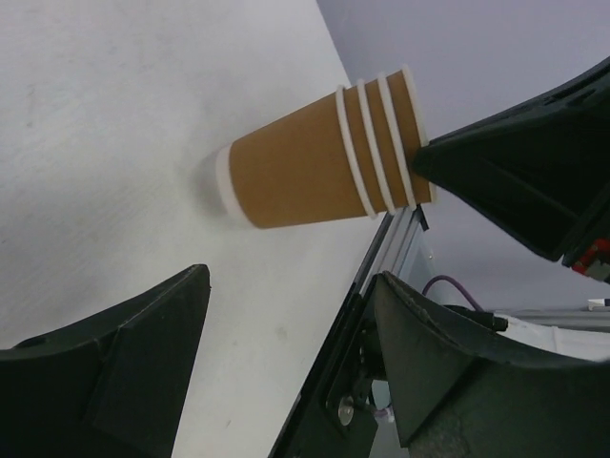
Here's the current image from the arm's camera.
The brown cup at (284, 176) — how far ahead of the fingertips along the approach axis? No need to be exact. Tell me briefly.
9cm ahead.
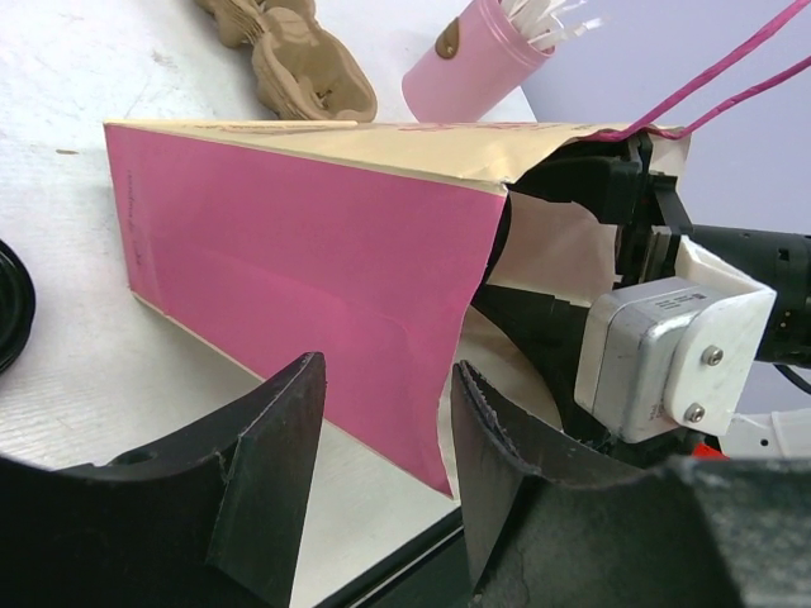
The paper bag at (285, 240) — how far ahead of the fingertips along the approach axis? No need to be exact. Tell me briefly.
6cm ahead.
